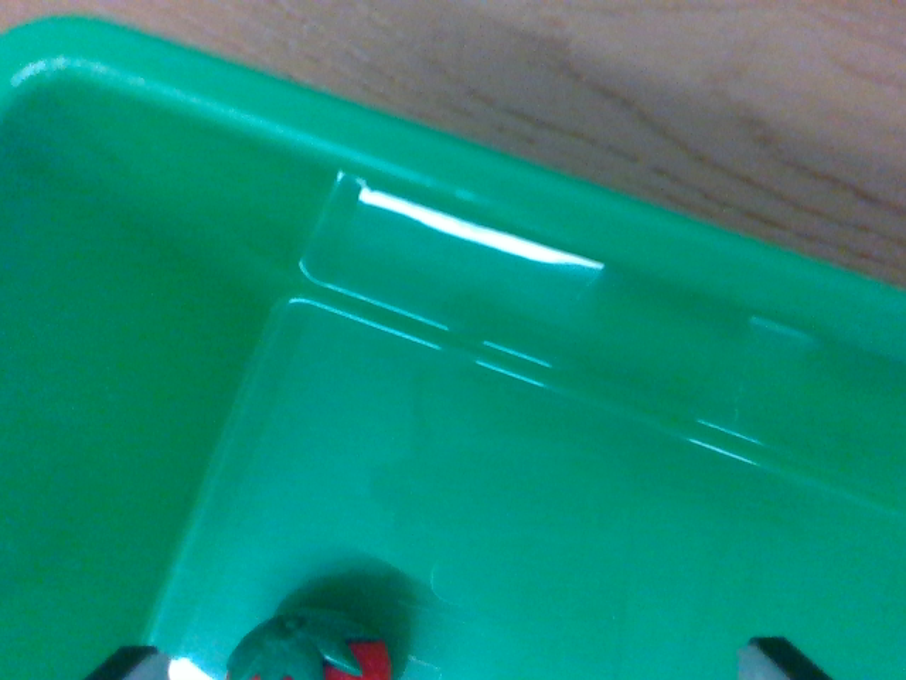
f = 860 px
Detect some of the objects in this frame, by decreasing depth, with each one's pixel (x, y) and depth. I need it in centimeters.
green plastic bin: [262, 339], 27.2 cm
red strawberry: [297, 643], 23.4 cm

